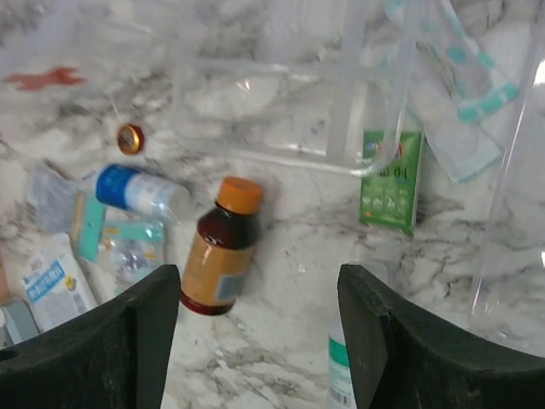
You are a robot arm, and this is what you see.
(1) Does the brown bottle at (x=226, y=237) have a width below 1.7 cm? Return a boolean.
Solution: false
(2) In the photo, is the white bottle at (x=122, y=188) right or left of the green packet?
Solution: left
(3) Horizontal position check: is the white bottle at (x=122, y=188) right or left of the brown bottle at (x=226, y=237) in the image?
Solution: left
